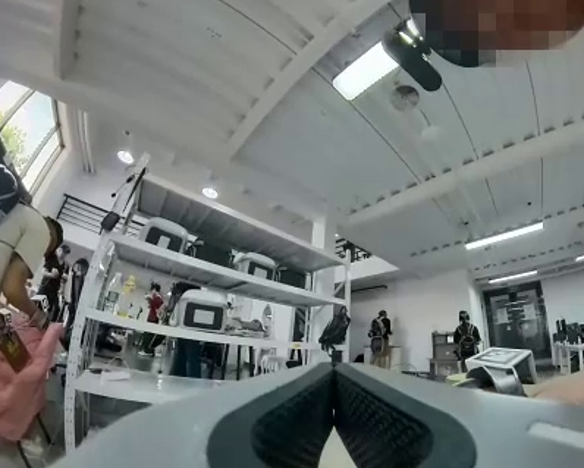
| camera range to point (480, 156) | 1.3 m |
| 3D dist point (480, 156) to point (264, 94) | 1.7 m |
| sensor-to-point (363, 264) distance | 3.7 m |
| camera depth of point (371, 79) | 1.0 m |
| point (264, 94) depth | 1.4 m |
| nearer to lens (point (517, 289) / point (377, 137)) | point (377, 137) |
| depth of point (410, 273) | 3.4 m |
